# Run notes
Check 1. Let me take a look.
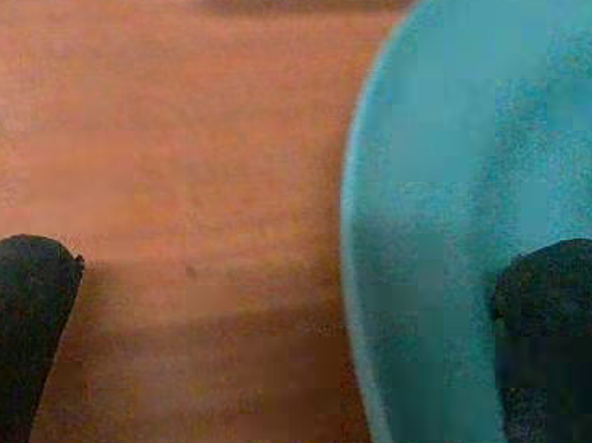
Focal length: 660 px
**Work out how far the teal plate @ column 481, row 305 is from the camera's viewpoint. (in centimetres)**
around 10.0 centimeters

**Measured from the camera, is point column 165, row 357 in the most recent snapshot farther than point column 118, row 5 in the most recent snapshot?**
nope

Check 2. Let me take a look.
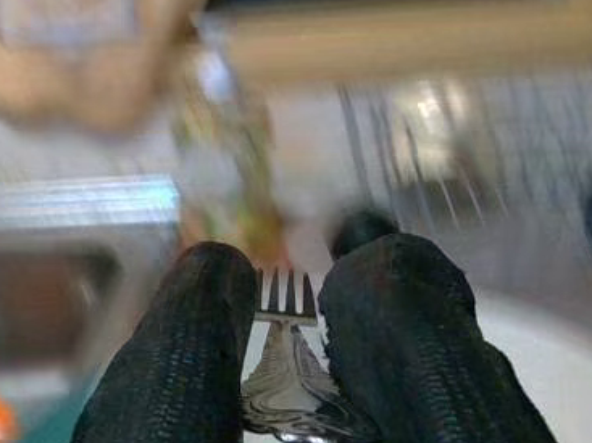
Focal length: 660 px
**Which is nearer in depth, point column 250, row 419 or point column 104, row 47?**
point column 250, row 419

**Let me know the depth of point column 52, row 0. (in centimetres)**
around 55.9 centimeters

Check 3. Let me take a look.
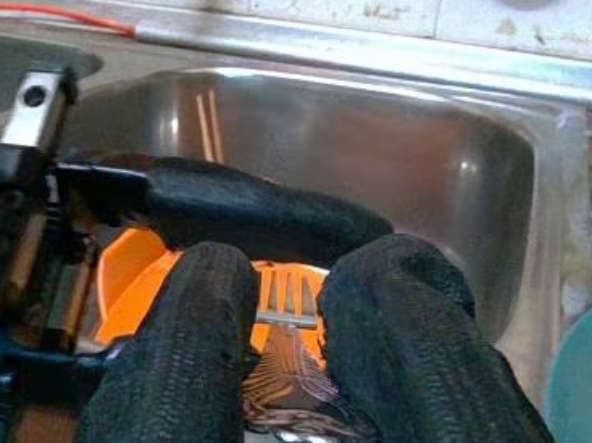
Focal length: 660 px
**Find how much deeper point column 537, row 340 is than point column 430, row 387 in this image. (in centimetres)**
around 19.8 centimeters

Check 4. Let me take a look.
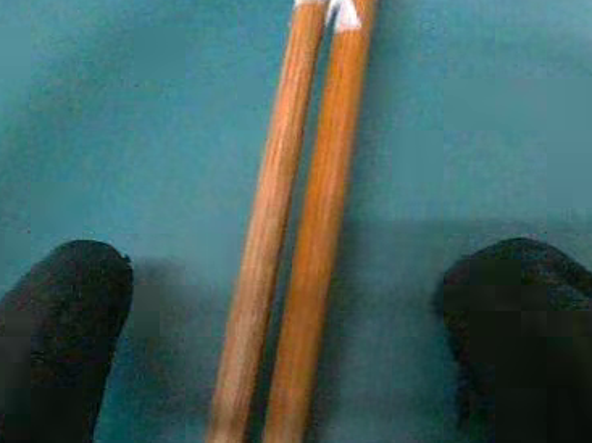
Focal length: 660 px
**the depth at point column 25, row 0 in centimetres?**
around 12.0 centimeters

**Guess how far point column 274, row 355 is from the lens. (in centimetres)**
around 10.2 centimeters

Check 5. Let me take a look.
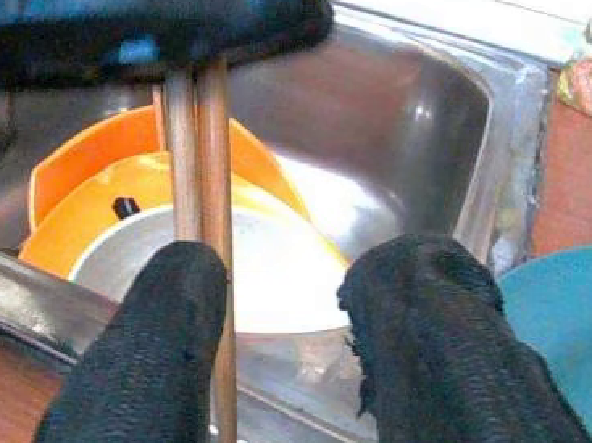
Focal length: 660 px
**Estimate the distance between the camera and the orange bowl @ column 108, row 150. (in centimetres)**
around 47.4 centimeters

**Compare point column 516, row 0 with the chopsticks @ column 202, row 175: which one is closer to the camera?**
the chopsticks @ column 202, row 175

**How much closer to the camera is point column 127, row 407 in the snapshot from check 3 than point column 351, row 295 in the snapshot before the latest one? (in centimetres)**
4.4 centimeters

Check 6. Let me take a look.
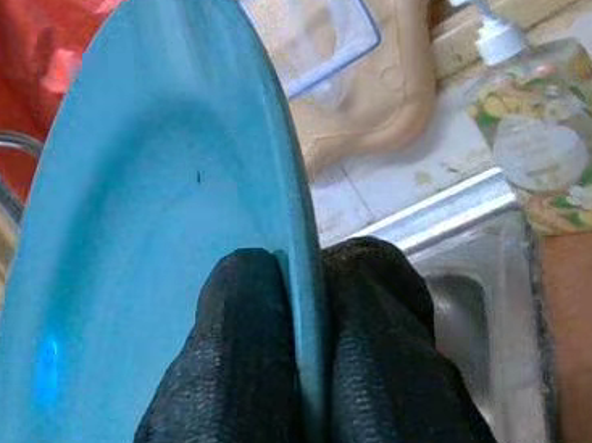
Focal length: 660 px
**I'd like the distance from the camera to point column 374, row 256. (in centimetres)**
around 8.7 centimeters

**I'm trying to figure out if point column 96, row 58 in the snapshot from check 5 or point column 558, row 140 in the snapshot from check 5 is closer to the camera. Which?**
point column 96, row 58 in the snapshot from check 5

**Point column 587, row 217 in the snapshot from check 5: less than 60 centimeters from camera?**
yep

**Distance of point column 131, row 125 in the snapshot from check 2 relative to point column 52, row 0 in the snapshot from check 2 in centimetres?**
around 13.6 centimeters

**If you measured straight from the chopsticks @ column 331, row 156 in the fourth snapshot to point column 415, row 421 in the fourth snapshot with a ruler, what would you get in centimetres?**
around 4.3 centimeters

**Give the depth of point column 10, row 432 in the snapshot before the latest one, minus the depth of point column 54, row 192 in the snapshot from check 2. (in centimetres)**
-46.9 centimeters

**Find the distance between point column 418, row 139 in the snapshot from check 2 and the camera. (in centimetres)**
around 51.9 centimeters

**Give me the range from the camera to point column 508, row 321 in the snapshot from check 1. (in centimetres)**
around 9.3 centimeters

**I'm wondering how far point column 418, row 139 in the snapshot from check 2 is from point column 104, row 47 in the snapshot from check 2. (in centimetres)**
around 30.5 centimeters

